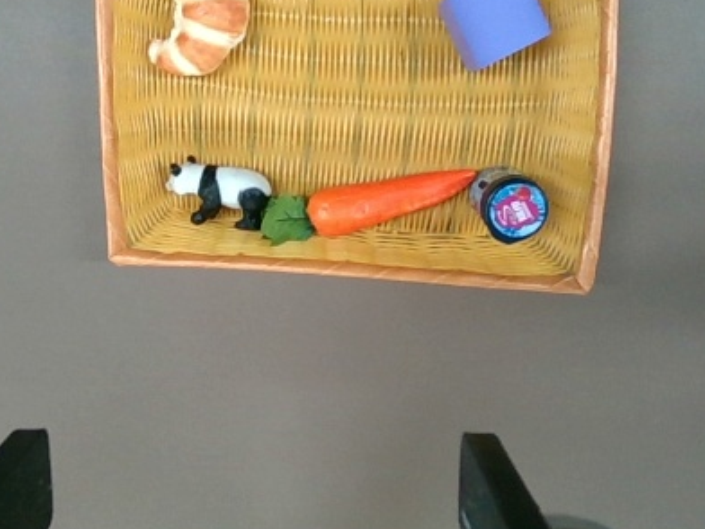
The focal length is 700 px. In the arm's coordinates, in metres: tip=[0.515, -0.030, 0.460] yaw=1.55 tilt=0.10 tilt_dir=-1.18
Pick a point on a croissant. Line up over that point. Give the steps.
Croissant: at (211, 15)
Where the gripper would land: (334, 218)
Gap right in the image ≈ -0.093 m
Gap up in the image ≈ 0.167 m
Image right, in the arm's axes = (cos(yaw), sin(yaw)) = (cos(1.55), sin(1.55)) = (0.021, 1.000)
Image up, in the arm's axes = (-sin(yaw), cos(yaw)) = (-1.000, 0.021)
Move = gap right × image right + gap up × image up = -0.093 × (0.021, 1.000) + 0.167 × (-1.000, 0.021) = (-0.169, -0.089) m
Goal = tip + move = (0.515, -0.030) + (-0.169, -0.089) = (0.346, -0.119) m
Distance to move = √((-0.169)² + (-0.089)²) = 0.191 m
Lined up before the move (within 0.02 m)? 0.191 ≥ 0.02, so no
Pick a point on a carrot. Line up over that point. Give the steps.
Carrot: at (339, 211)
Where the gripper would land: (334, 218)
Gap right in the image ≈ 0.004 m
Gap up in the image ≈ 0.006 m
Image right, in the arm's axes = (cos(yaw), sin(yaw)) = (cos(1.55), sin(1.55)) = (0.021, 1.000)
Image up, in the arm's axes = (-sin(yaw), cos(yaw)) = (-1.000, 0.021)
Move = gap right × image right + gap up × image up = 0.004 × (0.021, 1.000) + 0.006 × (-1.000, 0.021) = (-0.006, 0.004) m
Goal = tip + move = (0.515, -0.030) + (-0.006, 0.004) = (0.509, -0.026) m
Distance to move = √((-0.006)² + 0.004²) = 0.007 m
Lined up before the move (within 0.02 m)? 0.007 < 0.02, so yes
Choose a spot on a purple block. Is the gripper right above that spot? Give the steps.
Purple block: at (495, 18)
Where the gripper would land: (334, 218)
Gap right in the image ≈ 0.125 m
Gap up in the image ≈ 0.155 m
Image right, in the arm's axes = (cos(yaw), sin(yaw)) = (cos(1.55), sin(1.55)) = (0.021, 1.000)
Image up, in the arm's axes = (-sin(yaw), cos(yaw)) = (-1.000, 0.021)
Move = gap right × image right + gap up × image up = 0.125 × (0.021, 1.000) + 0.155 × (-1.000, 0.021) = (-0.152, 0.128) m
Goal = tip + move = (0.515, -0.030) + (-0.152, 0.128) = (0.363, 0.098) m
Distance to move = √((-0.152)² + 0.128²) = 0.199 m
Lined up (within 0.02 m)? 0.199 ≥ 0.02, so no
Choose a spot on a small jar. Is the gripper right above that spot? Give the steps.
Small jar: at (511, 202)
Where the gripper would land: (334, 218)
Gap right in the image ≈ 0.136 m
Gap up in the image ≈ 0.019 m
Image right, in the arm's axes = (cos(yaw), sin(yaw)) = (cos(1.55), sin(1.55)) = (0.021, 1.000)
Image up, in the arm's axes = (-sin(yaw), cos(yaw)) = (-1.000, 0.021)
Move = gap right × image right + gap up × image up = 0.136 × (0.021, 1.000) + 0.019 × (-1.000, 0.021) = (-0.016, 0.136) m
Goal = tip + move = (0.515, -0.030) + (-0.016, 0.136) = (0.499, 0.106) m
Distance to move = √((-0.016)² + 0.136²) = 0.137 m
Lined up (within 0.02 m)? 0.137 ≥ 0.02, so no
